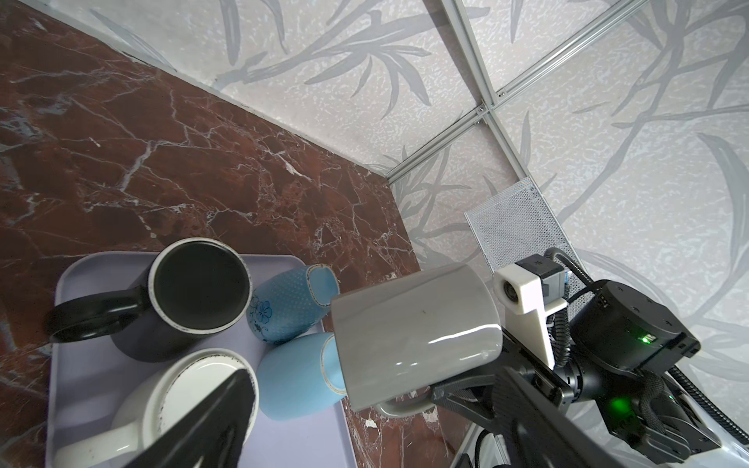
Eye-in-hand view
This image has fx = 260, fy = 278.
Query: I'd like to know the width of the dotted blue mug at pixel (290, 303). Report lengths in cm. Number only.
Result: 7.2
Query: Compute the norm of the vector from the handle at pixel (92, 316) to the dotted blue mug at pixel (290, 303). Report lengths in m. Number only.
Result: 0.158
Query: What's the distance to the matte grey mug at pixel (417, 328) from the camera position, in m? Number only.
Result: 0.182
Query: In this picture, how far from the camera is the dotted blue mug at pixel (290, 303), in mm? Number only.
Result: 300
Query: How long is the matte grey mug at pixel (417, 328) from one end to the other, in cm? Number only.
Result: 11.5
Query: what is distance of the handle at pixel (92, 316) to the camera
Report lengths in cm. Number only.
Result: 17.3
